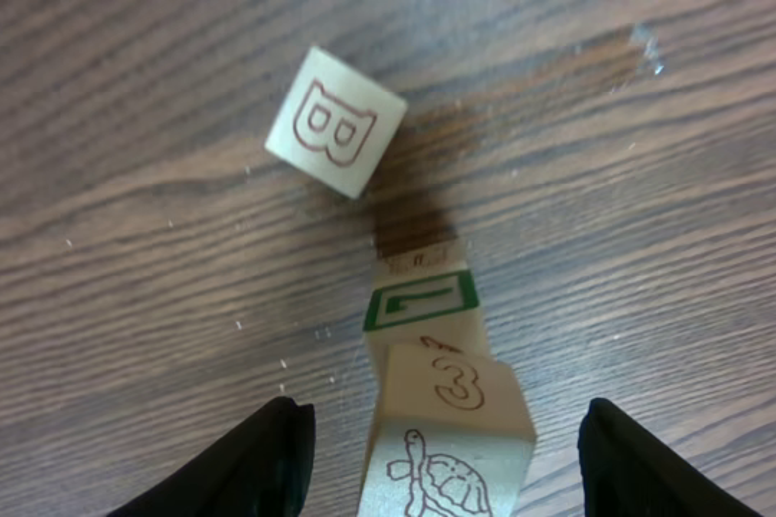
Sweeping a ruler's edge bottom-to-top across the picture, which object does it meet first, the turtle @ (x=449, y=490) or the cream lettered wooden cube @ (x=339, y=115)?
The turtle

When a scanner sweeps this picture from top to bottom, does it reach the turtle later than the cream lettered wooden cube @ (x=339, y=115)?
Yes

